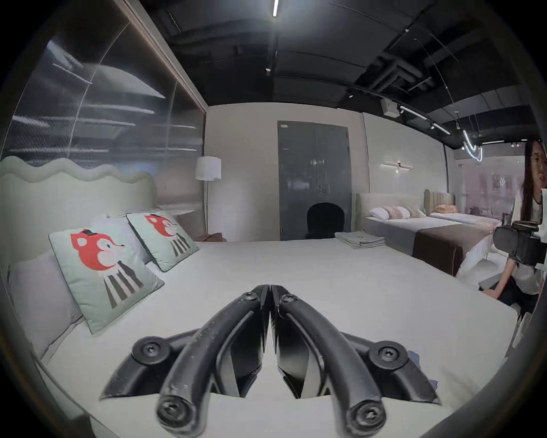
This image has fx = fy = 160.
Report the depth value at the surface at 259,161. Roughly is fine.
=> 2.77 m
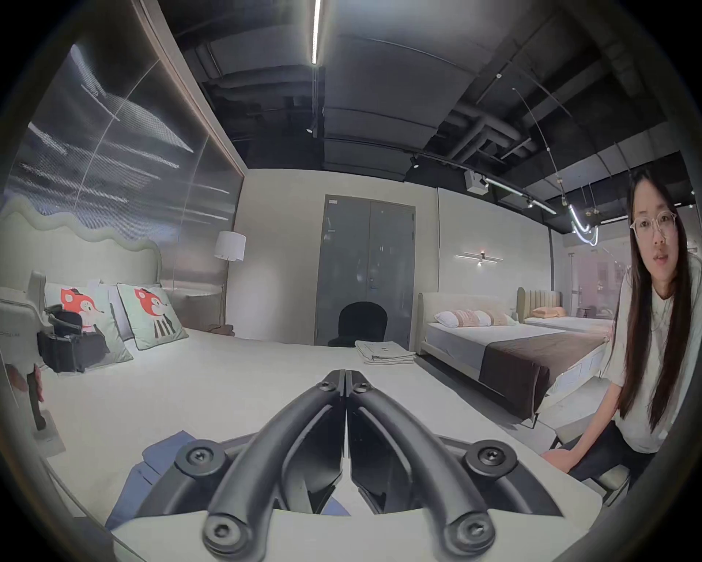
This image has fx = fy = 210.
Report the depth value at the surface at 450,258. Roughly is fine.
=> 3.19 m
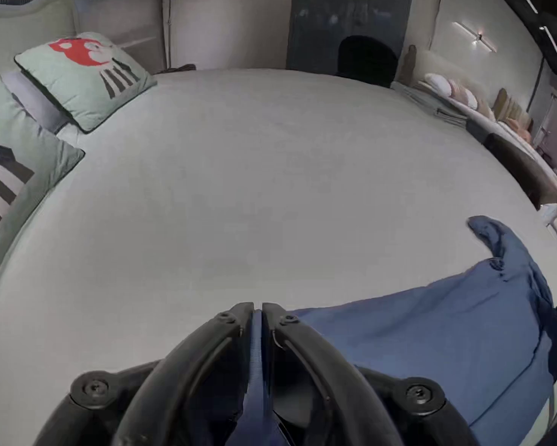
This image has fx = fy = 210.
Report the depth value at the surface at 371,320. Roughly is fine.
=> 0.18 m
